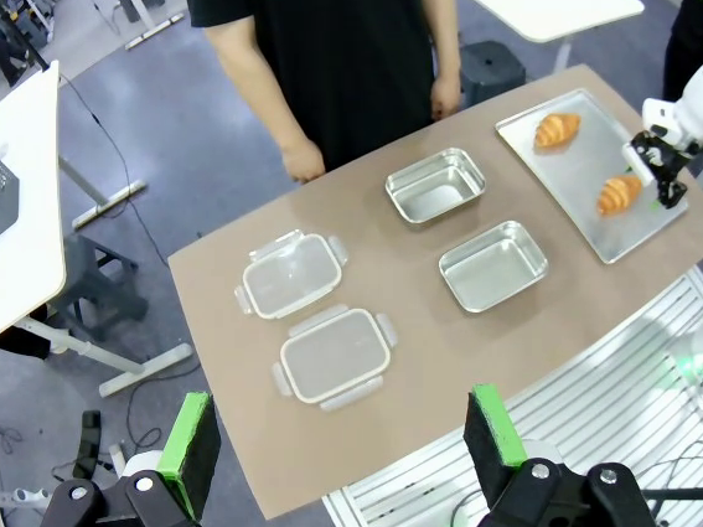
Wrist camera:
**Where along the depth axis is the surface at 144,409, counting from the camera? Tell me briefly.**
About 1.738 metres from the camera.

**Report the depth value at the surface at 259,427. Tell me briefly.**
I'd say 0.775 metres.

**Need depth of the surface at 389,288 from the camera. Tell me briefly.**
The depth is 0.854 metres.

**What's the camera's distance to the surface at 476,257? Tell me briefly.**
I'd say 0.852 metres.

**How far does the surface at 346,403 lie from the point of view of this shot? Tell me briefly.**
Roughly 0.775 metres from the viewpoint.

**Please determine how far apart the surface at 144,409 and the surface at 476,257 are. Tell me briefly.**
Just about 1.580 metres.

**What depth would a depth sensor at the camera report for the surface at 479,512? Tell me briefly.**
0.775 metres, roughly.

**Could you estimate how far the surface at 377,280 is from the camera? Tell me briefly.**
Somewhere near 0.864 metres.

